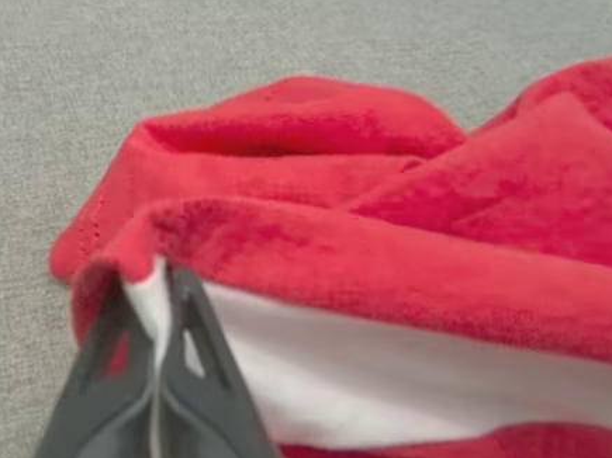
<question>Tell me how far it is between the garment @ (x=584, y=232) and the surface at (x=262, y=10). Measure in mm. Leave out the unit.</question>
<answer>193</answer>
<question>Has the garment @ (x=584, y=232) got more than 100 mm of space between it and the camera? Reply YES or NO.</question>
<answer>YES</answer>
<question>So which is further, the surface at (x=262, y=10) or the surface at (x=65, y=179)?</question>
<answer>surface at (x=262, y=10)</answer>
